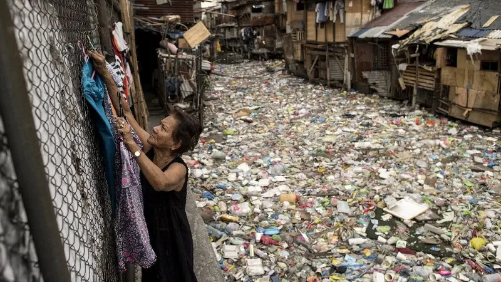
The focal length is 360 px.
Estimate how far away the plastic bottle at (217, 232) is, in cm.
486.3
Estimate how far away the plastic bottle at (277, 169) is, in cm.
700.8
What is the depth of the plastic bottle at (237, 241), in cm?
475.0
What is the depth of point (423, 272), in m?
4.05
